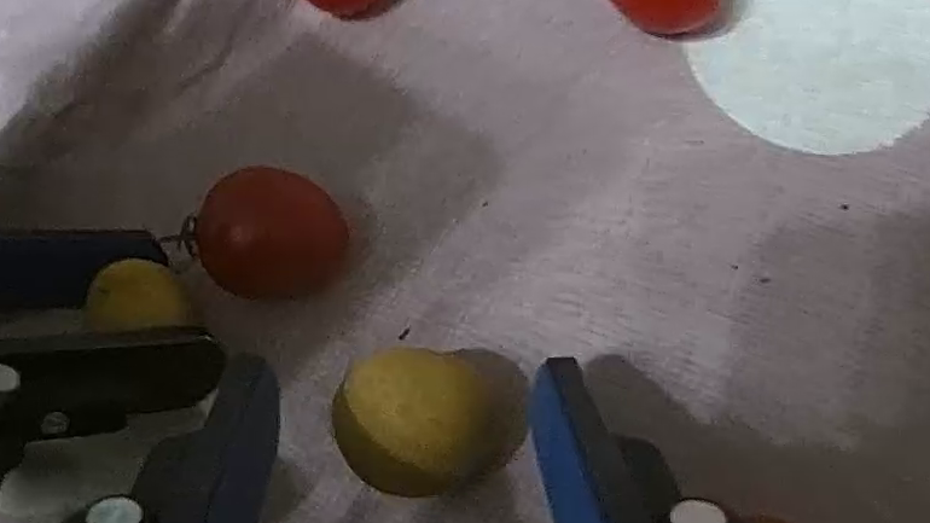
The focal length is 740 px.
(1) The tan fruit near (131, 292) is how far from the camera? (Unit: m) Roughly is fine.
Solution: 0.14 m
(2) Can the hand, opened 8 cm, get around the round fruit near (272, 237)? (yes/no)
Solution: yes
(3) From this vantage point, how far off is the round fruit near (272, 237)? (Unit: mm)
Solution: 145 mm
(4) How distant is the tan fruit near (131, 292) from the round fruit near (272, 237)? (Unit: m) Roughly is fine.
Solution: 0.03 m
